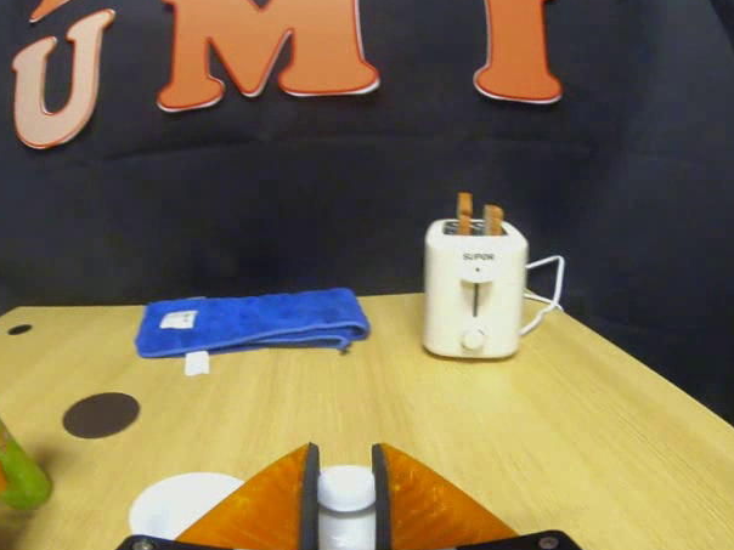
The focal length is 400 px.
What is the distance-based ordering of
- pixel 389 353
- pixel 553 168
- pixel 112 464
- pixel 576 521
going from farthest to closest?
pixel 553 168
pixel 389 353
pixel 112 464
pixel 576 521

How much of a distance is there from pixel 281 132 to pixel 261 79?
111 mm

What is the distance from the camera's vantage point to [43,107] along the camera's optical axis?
1.547ft

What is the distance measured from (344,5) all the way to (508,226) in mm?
489

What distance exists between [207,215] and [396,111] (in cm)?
37.4

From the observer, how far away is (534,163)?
621mm

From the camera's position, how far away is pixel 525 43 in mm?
522

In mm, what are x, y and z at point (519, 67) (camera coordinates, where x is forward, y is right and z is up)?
(544, 272, 405)

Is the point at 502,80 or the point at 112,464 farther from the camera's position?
the point at 502,80

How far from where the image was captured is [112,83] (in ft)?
1.613

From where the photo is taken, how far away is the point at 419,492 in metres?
0.104

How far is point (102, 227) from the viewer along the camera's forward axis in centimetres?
58.9

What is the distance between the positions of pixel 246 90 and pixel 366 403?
0.551m

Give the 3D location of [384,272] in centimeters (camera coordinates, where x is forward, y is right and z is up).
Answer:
(68.8, 3.2, 0.5)

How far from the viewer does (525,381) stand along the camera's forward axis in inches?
15.78

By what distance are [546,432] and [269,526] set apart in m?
0.305

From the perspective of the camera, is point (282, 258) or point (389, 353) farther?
point (282, 258)

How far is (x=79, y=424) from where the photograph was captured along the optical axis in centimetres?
29.3

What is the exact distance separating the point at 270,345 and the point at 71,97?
2.068ft

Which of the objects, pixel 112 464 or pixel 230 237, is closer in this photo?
pixel 112 464

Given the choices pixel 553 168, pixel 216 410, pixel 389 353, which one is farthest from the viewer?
pixel 553 168

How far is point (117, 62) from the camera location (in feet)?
1.565

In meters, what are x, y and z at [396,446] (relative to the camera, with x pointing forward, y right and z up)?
(0.307, 0.028, -0.168)
